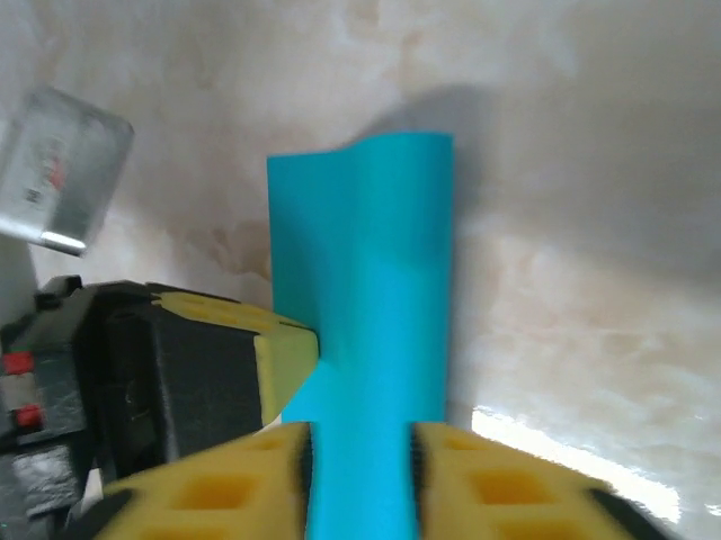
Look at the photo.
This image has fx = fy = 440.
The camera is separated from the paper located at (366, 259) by 15.4 cm.
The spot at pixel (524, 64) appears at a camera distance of 13.1 cm.
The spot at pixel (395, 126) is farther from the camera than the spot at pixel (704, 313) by 3.8 cm.
